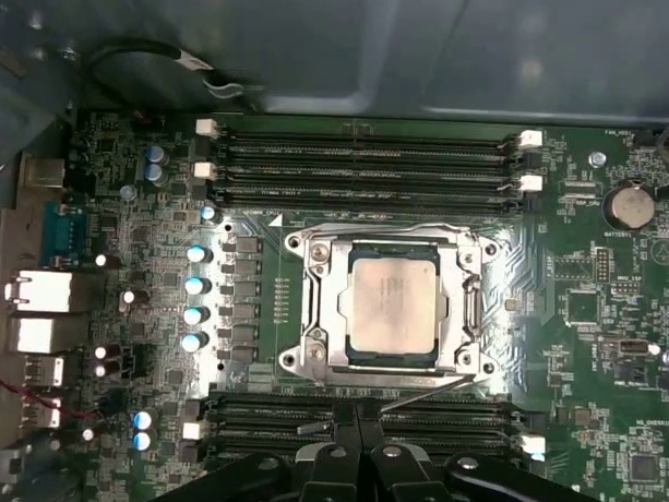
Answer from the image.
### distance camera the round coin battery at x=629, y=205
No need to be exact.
About 0.20 m.

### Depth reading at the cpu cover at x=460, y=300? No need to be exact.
About 0.20 m.

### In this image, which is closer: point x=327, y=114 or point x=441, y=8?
Point x=441, y=8.

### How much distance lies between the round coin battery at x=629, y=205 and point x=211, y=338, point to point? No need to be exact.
About 0.21 m.

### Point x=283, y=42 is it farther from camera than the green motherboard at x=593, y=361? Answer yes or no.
No.

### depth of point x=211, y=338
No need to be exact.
About 0.20 m.

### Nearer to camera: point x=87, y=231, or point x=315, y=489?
Point x=315, y=489.

